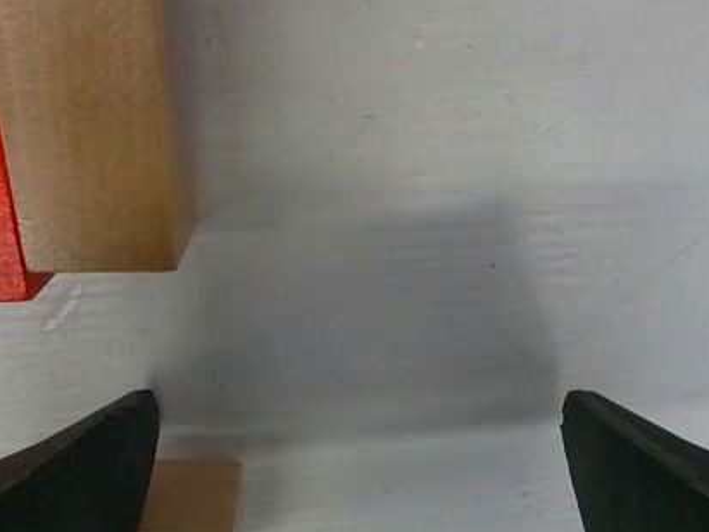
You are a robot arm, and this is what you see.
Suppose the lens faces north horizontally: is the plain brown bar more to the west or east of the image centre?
West.
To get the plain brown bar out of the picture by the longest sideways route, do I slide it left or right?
Right.
